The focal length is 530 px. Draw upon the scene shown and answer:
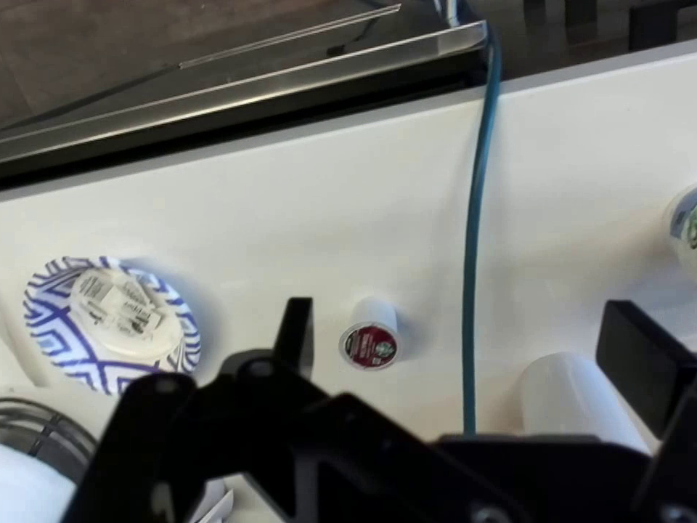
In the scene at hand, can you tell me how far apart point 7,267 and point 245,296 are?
0.717ft

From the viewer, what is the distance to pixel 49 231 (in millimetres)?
458

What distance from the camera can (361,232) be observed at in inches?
16.57

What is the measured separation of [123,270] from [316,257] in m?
0.152

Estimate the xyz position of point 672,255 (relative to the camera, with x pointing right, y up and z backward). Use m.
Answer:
(0.243, 0.005, -0.396)

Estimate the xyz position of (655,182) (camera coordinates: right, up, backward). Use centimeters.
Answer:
(21.6, 5.6, -37.3)

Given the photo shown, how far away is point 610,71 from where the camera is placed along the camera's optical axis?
34.8cm

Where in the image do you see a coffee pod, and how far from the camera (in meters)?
[371,338], 0.415 meters

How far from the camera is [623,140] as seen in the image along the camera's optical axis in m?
0.363

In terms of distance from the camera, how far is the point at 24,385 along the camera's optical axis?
548 mm

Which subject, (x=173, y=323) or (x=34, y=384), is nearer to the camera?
(x=173, y=323)

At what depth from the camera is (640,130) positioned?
358mm

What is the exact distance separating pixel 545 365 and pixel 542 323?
3.7 cm

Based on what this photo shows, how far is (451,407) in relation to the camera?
0.496m

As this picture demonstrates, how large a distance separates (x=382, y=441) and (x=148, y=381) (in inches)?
1.99

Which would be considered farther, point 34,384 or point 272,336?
point 34,384

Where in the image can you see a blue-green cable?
[472, 255]

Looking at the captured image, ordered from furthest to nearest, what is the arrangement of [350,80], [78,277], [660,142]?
1. [78,277]
2. [350,80]
3. [660,142]

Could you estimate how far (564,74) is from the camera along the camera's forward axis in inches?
14.26
